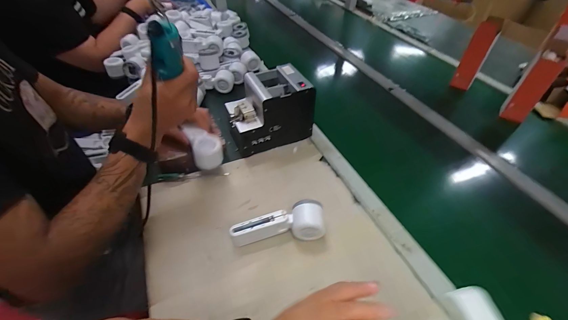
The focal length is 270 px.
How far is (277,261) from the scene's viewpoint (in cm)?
46.4

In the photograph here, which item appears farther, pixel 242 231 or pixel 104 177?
pixel 242 231

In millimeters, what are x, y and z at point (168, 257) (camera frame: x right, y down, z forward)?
(-195, 163, 449)

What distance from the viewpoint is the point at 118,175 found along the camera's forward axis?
0.40 m

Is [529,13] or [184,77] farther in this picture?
[529,13]

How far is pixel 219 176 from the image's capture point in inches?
23.00

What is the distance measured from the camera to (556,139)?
72.7 centimetres

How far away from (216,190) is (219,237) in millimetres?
110

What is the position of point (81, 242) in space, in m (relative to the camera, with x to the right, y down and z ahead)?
(-0.269, 0.109, 0.355)

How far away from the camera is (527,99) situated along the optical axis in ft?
2.26

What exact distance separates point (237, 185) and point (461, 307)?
42.3 centimetres

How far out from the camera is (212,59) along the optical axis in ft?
2.64

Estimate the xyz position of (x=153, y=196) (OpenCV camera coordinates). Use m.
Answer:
(-0.262, 0.072, 0.538)

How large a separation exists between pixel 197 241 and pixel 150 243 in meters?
0.08

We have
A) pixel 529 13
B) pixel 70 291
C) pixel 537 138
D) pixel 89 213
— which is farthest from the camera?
pixel 529 13

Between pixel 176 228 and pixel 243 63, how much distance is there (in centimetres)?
56.6

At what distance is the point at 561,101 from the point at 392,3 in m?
0.96

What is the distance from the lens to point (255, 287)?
439mm

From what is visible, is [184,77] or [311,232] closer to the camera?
[184,77]

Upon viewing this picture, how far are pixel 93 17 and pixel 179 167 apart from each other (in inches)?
33.79

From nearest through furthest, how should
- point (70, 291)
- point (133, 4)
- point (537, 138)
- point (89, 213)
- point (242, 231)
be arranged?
point (89, 213), point (242, 231), point (70, 291), point (537, 138), point (133, 4)

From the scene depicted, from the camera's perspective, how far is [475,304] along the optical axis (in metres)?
0.26

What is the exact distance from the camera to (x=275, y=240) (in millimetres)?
484
